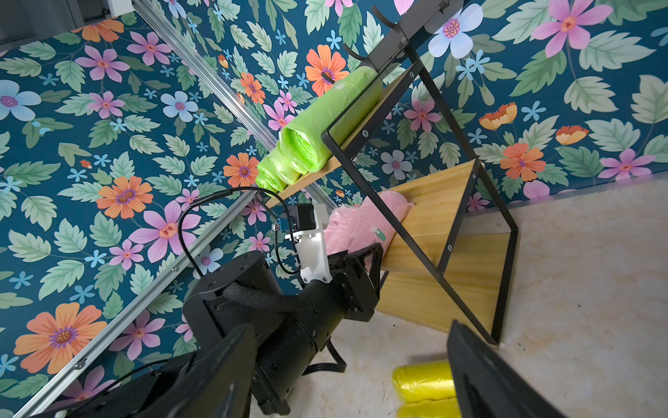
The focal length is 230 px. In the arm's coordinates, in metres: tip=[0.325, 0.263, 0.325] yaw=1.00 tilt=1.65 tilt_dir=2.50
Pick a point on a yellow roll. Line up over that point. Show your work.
Yellow roll: at (423, 382)
Going straight down, the gripper lands: below the picture
Gap right in the picture ~ -0.084 m
Gap up in the picture ~ 0.154 m
Picture right, in the arm's axes = (cos(yaw), sin(yaw)) = (cos(1.00), sin(1.00)) = (0.540, 0.841)
Picture up, in the arm's axes = (-sin(yaw), cos(yaw)) = (-0.841, 0.540)
Move = gap right * picture right + gap up * picture up = -0.084 * (0.540, 0.841) + 0.154 * (-0.841, 0.540) = (-0.175, 0.013) m
New position = tip + move = (0.325, 0.263) + (-0.175, 0.013) = (0.150, 0.276) m
Distance to move = sqrt((-0.175)**2 + 0.013**2) = 0.175 m
Lined up to begin with (within 0.02 m)? 0.175 >= 0.02, so no
